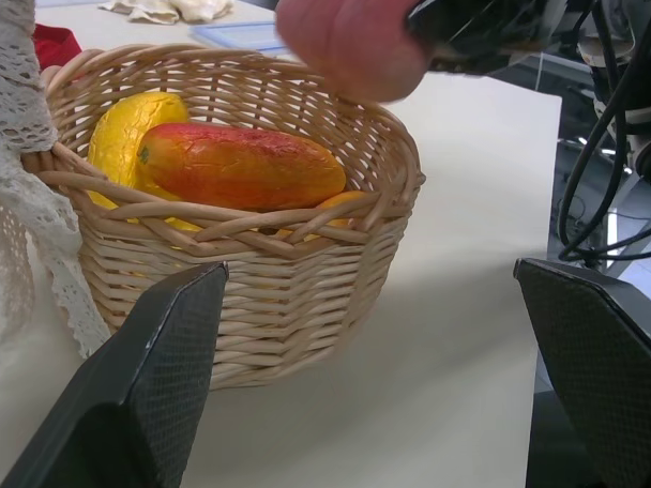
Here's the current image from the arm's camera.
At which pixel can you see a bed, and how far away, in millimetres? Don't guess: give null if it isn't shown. null
I'd like the distance from the camera to the red-to-yellow mango near column 238, row 164. In millimetres, please. No need to be exact. Don't guess: give null if it isn't shown. ~210 millimetres
From this vantage point, how far off is the spot at pixel column 20, row 363 in millimetres? No need to be exact. ~199 millimetres
